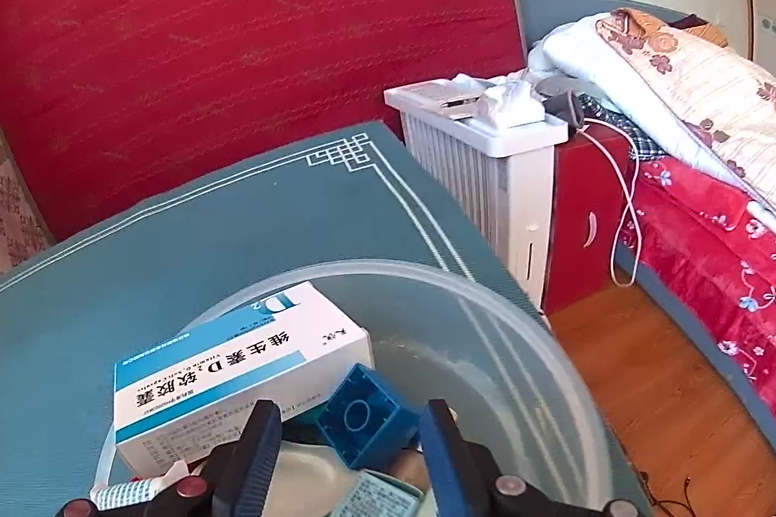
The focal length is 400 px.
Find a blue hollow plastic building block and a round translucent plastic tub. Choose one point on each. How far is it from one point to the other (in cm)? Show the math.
Blue hollow plastic building block: at (365, 420), depth ≈ 15.0 cm
Round translucent plastic tub: at (448, 338), depth ≈ 19.1 cm
Difference across the image ≈ 5.1 cm
Depth difference = 19.1 - 15.0 = 4.1 cm
Total distance = √(difference across the image² + depth difference²) = √(5.1² + 4.1²) = 6.5 cm
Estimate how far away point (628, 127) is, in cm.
84.6
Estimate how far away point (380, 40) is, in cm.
98.4
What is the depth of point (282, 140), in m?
1.08
